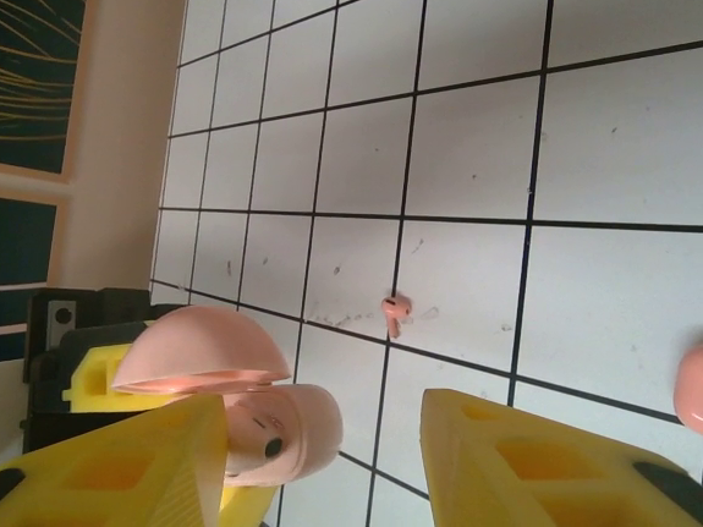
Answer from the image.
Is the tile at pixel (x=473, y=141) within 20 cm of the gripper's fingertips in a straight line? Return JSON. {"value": false}
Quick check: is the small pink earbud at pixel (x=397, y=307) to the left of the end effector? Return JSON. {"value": false}
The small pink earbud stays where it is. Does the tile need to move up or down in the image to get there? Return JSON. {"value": "down"}
